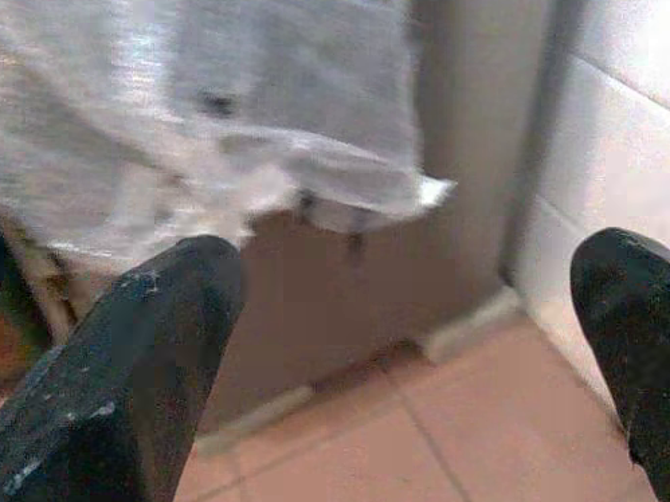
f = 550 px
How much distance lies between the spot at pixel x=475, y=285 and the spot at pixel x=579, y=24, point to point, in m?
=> 0.409 metres
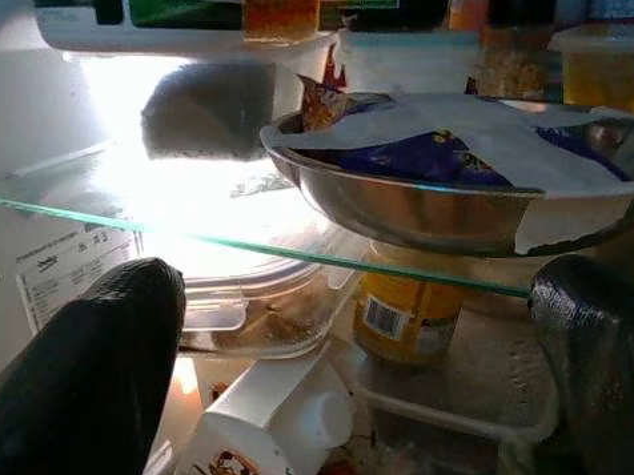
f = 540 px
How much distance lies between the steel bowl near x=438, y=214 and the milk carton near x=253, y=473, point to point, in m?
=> 0.181 metres
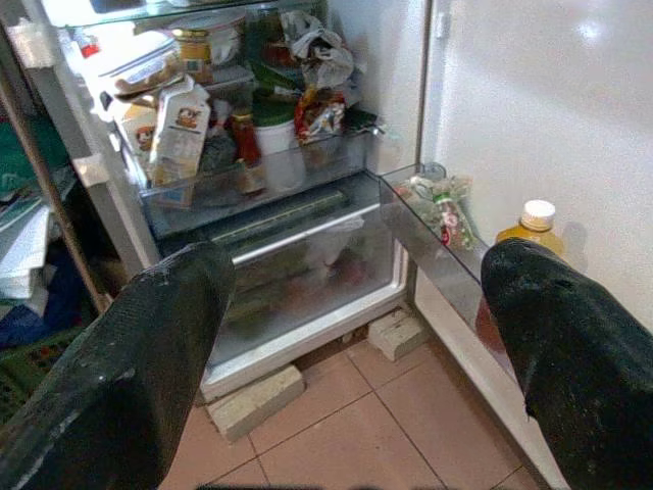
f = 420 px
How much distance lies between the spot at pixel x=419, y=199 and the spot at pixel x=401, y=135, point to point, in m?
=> 0.178 metres
